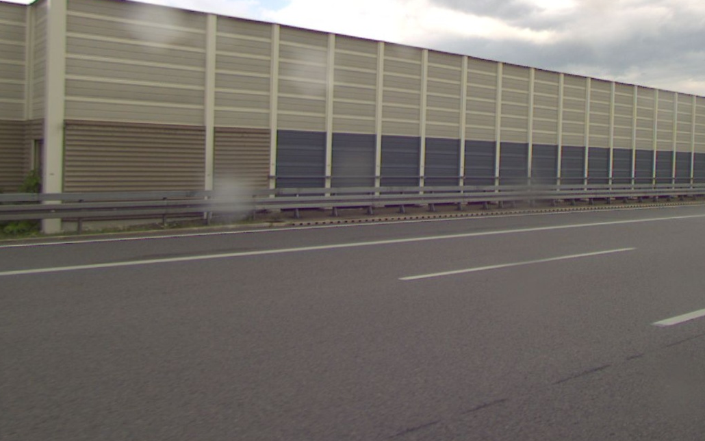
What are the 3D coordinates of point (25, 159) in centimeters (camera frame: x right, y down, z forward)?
(-857, -155, 1829)

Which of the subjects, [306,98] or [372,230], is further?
[306,98]

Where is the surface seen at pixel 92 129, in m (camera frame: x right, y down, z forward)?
(-6.37, -2.18, 16.98)

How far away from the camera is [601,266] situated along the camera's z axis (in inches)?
407

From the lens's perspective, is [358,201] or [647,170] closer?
[358,201]

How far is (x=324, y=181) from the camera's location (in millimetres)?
21320

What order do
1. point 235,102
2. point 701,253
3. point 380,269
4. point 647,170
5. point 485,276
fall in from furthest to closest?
point 647,170 → point 235,102 → point 701,253 → point 380,269 → point 485,276

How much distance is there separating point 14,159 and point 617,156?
2490cm

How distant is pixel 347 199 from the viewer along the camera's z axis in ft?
66.0

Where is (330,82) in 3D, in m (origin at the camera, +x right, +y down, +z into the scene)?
(-0.68, -4.15, 21.04)

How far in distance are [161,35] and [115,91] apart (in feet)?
6.14

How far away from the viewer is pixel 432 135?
78.5ft

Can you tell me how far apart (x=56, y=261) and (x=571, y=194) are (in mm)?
20701

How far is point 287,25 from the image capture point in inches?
789

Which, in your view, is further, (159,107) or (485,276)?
(159,107)

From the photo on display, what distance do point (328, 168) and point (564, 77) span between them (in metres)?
12.6

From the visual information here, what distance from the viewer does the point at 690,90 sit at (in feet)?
114

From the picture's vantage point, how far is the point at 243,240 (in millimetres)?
14424

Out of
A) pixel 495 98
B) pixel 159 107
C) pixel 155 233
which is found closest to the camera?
pixel 155 233

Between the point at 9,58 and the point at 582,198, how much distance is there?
22516 millimetres

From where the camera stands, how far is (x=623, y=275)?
30.8 ft

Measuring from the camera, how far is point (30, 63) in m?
18.4

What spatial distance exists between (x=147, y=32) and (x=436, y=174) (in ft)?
35.6
